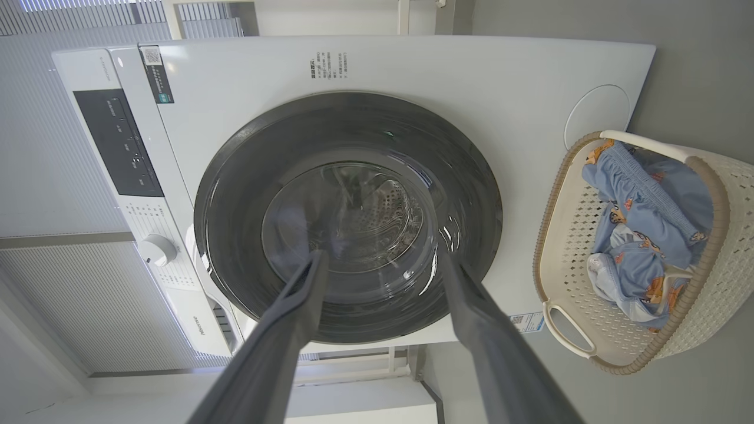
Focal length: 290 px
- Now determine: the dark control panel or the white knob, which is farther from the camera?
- The white knob is further away.
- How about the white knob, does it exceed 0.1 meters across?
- No.
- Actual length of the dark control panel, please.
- 0.143 meters or so.
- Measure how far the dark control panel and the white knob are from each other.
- Just about 0.167 meters.
